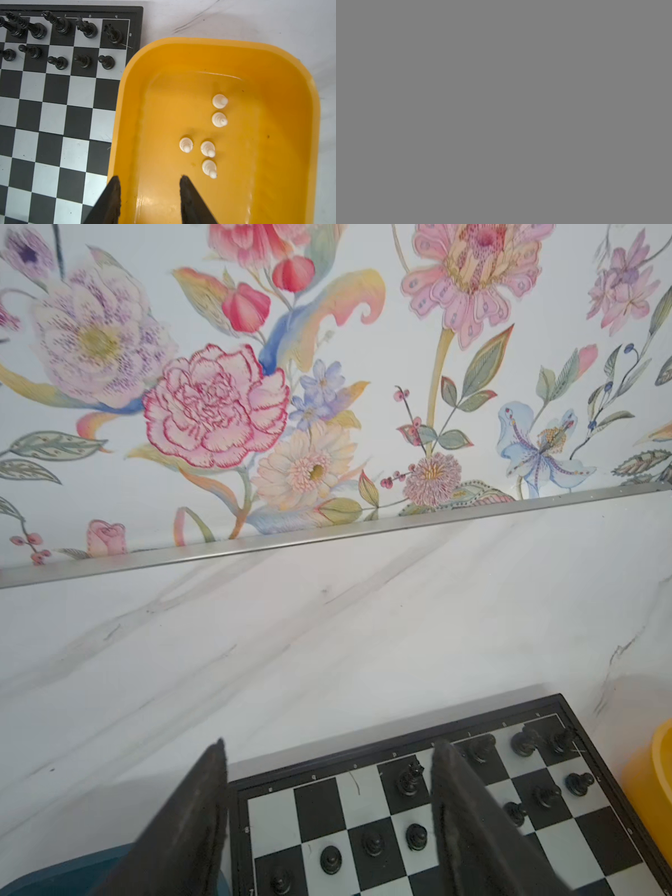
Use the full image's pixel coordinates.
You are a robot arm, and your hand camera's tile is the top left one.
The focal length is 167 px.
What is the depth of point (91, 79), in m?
0.21
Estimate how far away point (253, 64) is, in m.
0.16
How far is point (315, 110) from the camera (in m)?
0.13
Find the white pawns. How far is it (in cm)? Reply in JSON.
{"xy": [208, 148], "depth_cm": 18.6}
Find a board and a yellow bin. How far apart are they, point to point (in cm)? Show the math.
Board: at (29, 109), depth ≈ 22.1 cm
Yellow bin: at (200, 40), depth ≈ 14.5 cm
Offset across the image ≈ 21.3 cm
Depth offset = 22.1 − 14.5 = 7.6 cm
Distance = √(offset across the image² + depth offset²) = √(21.3² + 7.6²) = 22.6 cm
